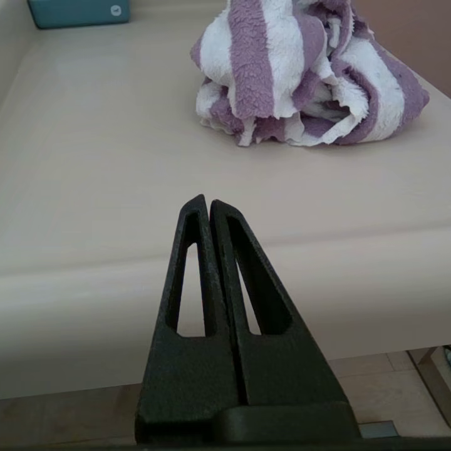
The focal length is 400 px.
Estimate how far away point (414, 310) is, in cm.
20.1
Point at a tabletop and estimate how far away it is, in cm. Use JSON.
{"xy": [93, 156], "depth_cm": 27.1}
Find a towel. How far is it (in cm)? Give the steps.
Position in the image: (300, 76)
Edges: (202, 73), (412, 73)
Size in the image = 412 - 202 = 210 px
Physical size ≈ 13.8 cm
Depth = focal length × physical size / size in the image = 400 × 13.8 / 210 = 26.3 cm
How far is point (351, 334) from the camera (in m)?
0.21
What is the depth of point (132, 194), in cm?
24.1
